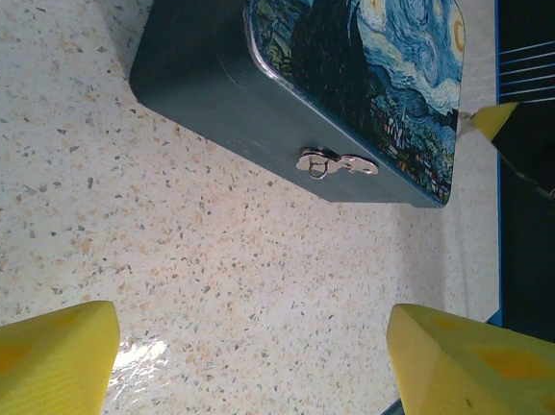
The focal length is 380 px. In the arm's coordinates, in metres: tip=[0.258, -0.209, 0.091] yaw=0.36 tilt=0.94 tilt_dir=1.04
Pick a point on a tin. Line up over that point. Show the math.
Tin: pixel (218, 79)
Where the gripper would land: (106, 276)
Error right in the image ≈ 0.009 m
Error up in the image ≈ 0.069 m
Image right, in the arm's axes = (cos(yaw), sin(yaw)) = (cos(0.36), sin(0.36)) = (0.936, 0.352)
Image up, in the arm's axes = (-sin(yaw), cos(yaw)) = (-0.352, 0.936)
Move = error right · image right + error up · image up = 0.009 · (0.936, 0.352) + 0.069 · (-0.352, 0.936) = (-0.016, 0.068) m
Goal = tip + move = (0.258, -0.209) + (-0.016, 0.068) = (0.242, -0.141) m
Distance to move = √((-0.016)² + 0.068²) = 0.070 m
Lined up before the move (within 0.02 m)? 0.070 ≥ 0.02, so no
